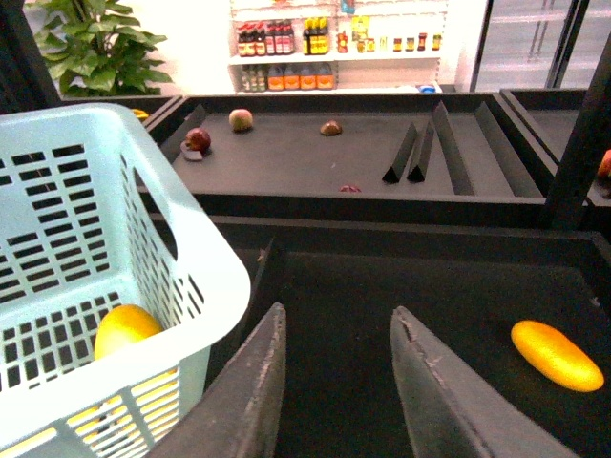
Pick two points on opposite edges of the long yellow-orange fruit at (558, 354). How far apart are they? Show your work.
True span ≈ 6.3 cm
Opposite edges: (542, 374), (571, 340)
Span in pixels = sqrt((571 - 542)^2 + (374 - 340)^2) = 45 px
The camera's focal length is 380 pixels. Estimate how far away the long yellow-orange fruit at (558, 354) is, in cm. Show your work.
Distance from the camera = focal length * true span / span in pixels = 380 * 6.3 / 45 = 53.2 cm
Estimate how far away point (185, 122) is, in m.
1.385
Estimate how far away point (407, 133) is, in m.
1.212
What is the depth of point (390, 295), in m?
0.701
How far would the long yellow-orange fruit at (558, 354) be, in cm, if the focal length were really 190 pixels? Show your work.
Distance from the camera = focal length * true span / span in pixels = 190 * 6.3 / 45 = 26.6 cm
